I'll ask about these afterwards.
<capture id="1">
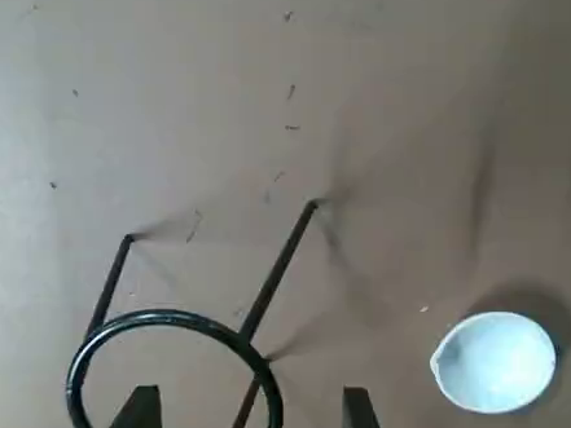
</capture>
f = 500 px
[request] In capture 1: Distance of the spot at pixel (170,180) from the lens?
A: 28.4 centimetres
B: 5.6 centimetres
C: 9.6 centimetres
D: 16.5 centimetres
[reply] A
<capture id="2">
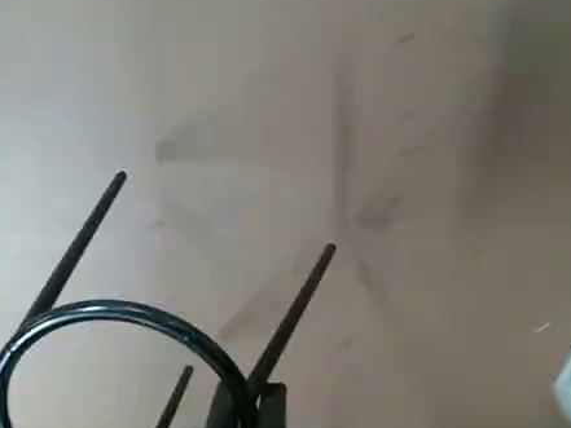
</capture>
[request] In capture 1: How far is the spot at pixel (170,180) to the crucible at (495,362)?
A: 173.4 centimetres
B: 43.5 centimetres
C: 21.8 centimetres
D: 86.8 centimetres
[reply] C
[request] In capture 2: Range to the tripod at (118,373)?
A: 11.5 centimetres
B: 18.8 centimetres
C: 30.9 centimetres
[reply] C
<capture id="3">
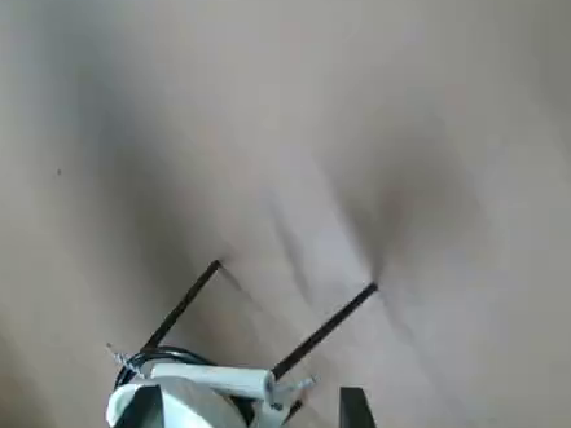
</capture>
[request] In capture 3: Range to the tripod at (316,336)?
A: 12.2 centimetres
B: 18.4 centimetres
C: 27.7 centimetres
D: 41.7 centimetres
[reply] C
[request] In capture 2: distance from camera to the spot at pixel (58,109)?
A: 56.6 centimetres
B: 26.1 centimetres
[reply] B
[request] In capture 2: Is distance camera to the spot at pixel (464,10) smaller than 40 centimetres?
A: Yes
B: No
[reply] A
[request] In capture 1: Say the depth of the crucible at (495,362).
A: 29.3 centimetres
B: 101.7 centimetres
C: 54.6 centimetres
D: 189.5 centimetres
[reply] A
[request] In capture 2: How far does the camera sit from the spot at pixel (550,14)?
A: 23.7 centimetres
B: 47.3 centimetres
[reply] A
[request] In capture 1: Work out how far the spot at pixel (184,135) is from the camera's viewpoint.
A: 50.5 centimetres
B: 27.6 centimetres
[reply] B
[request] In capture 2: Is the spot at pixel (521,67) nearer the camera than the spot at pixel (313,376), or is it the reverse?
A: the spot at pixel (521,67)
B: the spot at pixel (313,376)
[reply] A
